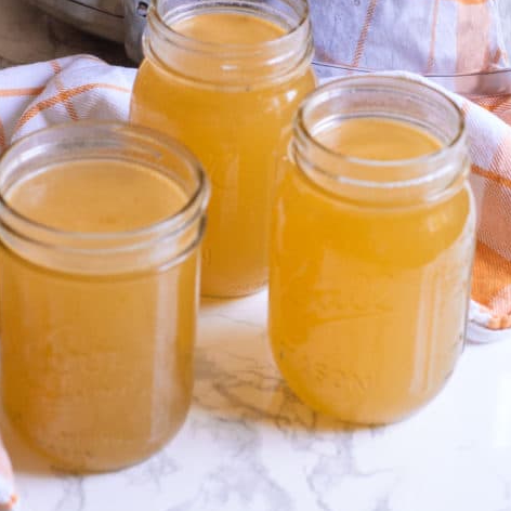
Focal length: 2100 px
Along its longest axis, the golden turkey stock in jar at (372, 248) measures 0.140 m.
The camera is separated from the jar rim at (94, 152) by 0.853 m.
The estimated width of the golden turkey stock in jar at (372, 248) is 0.082 m.
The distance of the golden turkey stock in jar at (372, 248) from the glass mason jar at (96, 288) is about 0.112 m.
